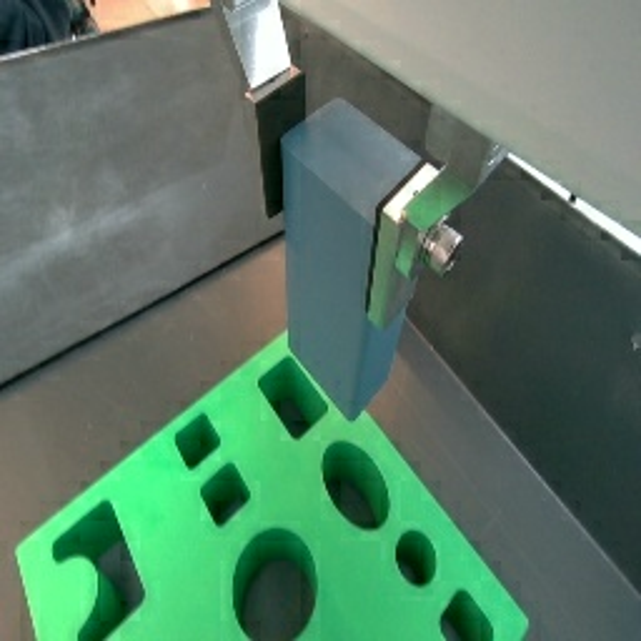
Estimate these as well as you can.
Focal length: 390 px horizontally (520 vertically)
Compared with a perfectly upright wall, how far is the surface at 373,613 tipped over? 90 degrees.
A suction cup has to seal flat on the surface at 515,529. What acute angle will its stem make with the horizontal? 90 degrees.
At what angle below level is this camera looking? 49 degrees.
